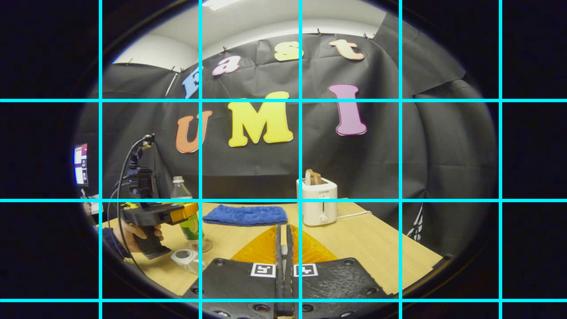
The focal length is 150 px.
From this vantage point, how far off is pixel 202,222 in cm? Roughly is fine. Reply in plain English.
I'd say 48 centimetres.
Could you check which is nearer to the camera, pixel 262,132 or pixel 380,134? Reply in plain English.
Going with pixel 380,134.
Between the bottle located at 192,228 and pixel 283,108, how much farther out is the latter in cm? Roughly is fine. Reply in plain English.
Looks like 41 centimetres.
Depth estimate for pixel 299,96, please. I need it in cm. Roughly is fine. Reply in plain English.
Around 68 centimetres.
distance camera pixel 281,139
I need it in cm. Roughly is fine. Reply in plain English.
Somewhere near 69 centimetres.
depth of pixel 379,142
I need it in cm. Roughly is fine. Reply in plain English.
It's about 56 centimetres away.
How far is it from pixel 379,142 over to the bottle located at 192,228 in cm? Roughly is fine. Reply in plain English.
About 81 centimetres, straight-line.
